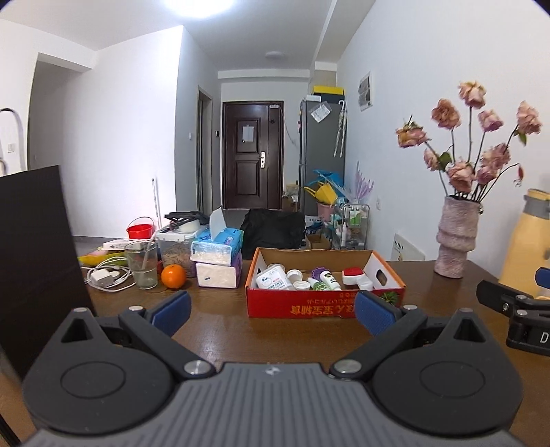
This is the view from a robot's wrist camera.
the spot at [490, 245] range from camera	71 cm
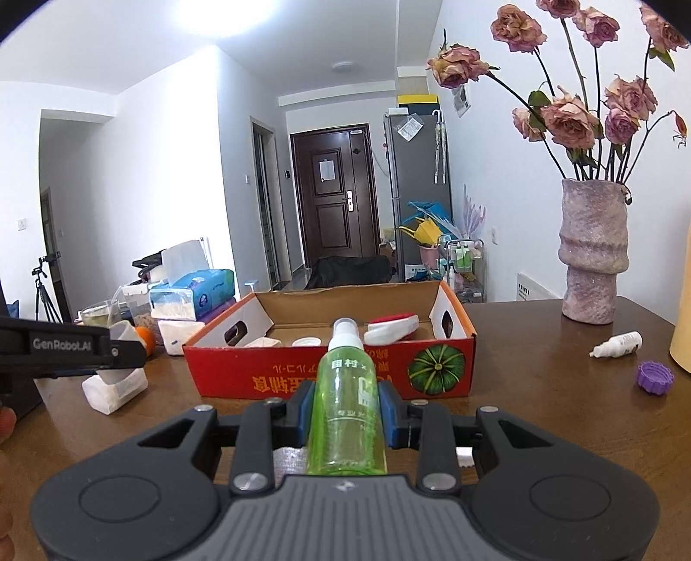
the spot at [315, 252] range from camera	473 cm
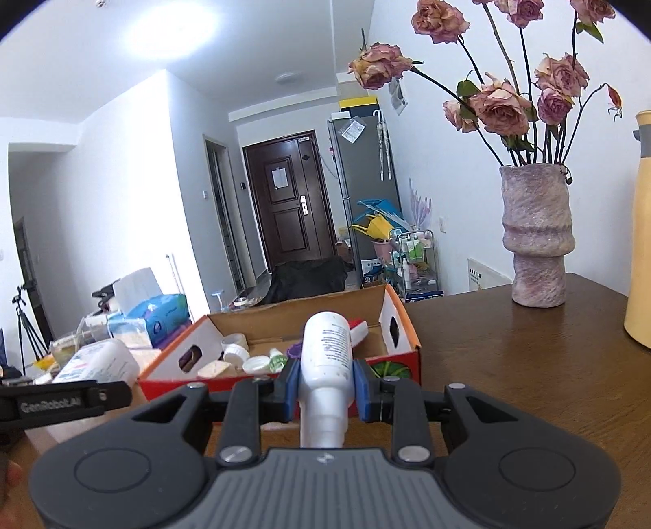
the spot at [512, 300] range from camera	47 cm
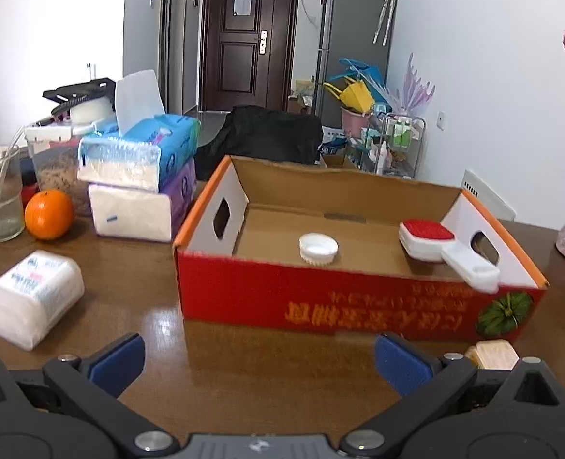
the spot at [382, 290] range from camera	26 cm
